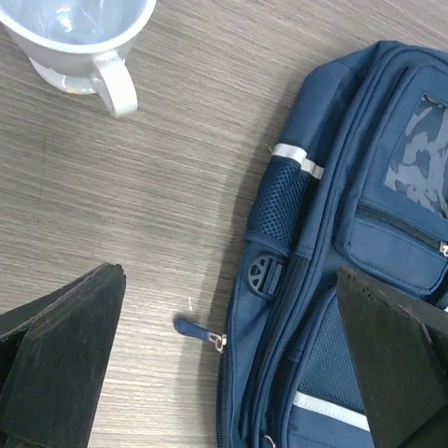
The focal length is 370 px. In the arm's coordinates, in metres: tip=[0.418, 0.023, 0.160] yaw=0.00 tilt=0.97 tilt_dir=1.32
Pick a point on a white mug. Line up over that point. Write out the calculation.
White mug: pixel (80, 60)
Going straight down, the gripper lands at: (167, 258)
Gap right in the picture ≈ -0.061 m
Gap up in the picture ≈ 0.101 m
Picture right, in the arm's axes = (cos(yaw), sin(yaw)) = (cos(0.00), sin(0.00)) = (1.000, 0.000)
Picture up, in the arm's axes = (-sin(yaw), cos(yaw)) = (0.000, 1.000)
Move = gap right · picture right + gap up · picture up = -0.061 · (1.000, 0.000) + 0.101 · (0.000, 1.000) = (-0.061, 0.101) m
Goal = tip + move = (0.418, 0.023) + (-0.061, 0.101) = (0.357, 0.124) m
Distance to move = √((-0.061)² + 0.101²) = 0.118 m
Lined up before the move (within 0.02 m)? 0.118 ≥ 0.02, so no
